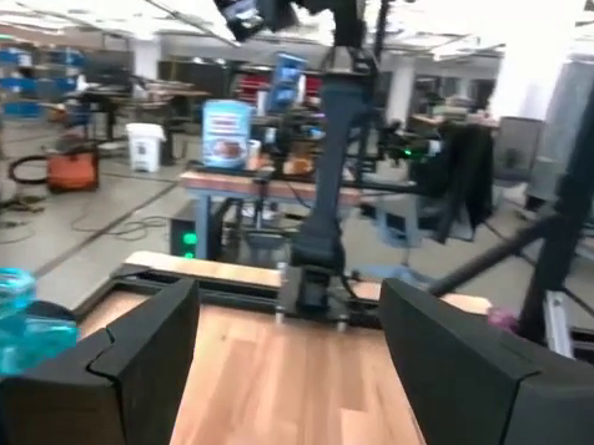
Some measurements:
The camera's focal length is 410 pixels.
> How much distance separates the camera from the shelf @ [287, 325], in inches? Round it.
27 inches
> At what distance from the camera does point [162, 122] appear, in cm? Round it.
575 centimeters
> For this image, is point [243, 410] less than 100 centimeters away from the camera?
yes
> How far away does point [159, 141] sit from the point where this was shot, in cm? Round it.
538 centimeters
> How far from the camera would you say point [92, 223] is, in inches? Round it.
135 inches
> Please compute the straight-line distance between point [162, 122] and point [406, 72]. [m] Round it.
3.39 meters
